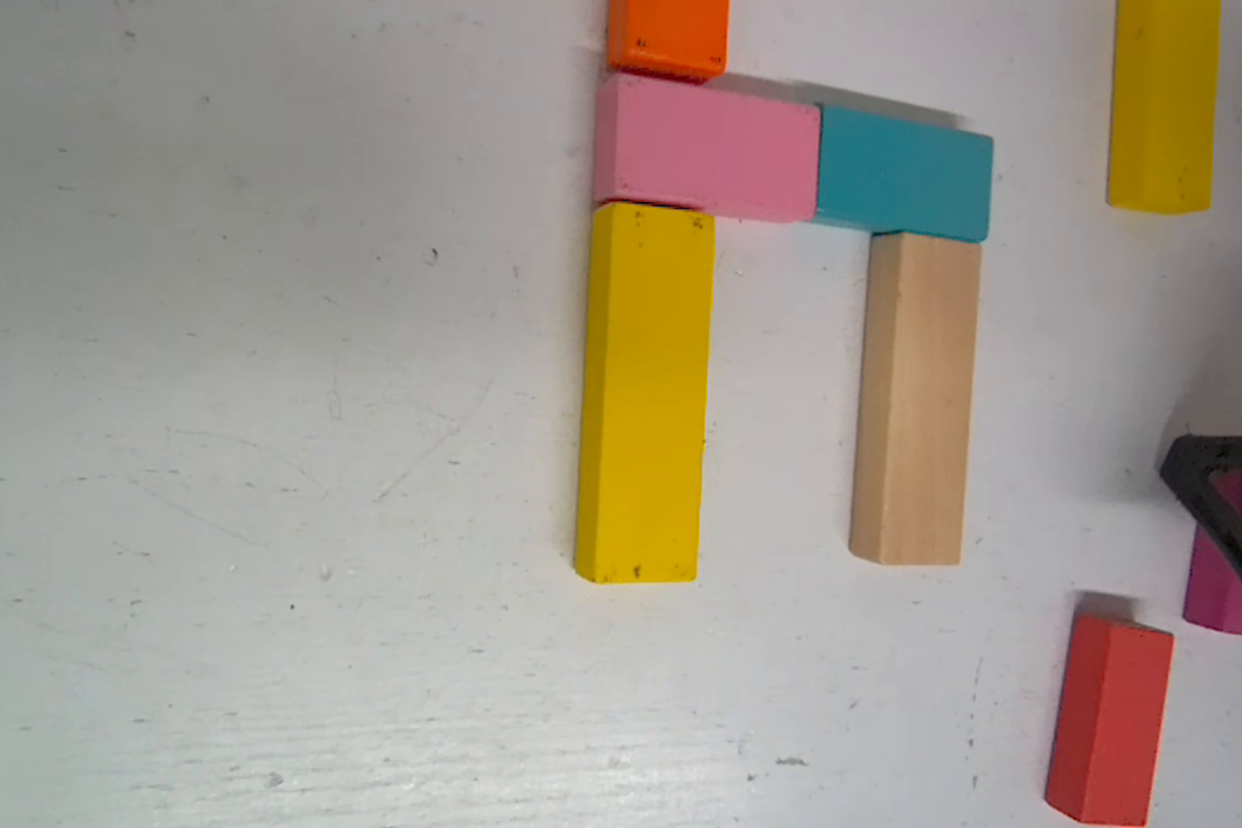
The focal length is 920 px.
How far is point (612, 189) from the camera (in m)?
0.228
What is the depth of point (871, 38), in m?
0.265
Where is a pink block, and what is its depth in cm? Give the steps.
Location: (713, 150)
Edge pixels: (595, 135), (818, 162)
Apparent size = √((818 - 595)² + (162 - 135)²) = 225 px
Actual size ≈ 6.1 cm
Distance from the camera = focal length · actual size / apparent size = 920 · 6.1 / 225 = 24.9 cm
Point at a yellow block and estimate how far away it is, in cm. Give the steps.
Location: (649, 242)
Edge pixels: (585, 390), (705, 396)
Apparent size = √((705 - 585)² + (396 - 390)²) = 120 px
Actual size ≈ 3.1 cm
Distance from the camera = focal length · actual size / apparent size = 920 · 3.1 / 120 = 23.8 cm
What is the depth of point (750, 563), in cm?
25.9
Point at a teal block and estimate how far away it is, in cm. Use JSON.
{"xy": [905, 179], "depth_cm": 25.4}
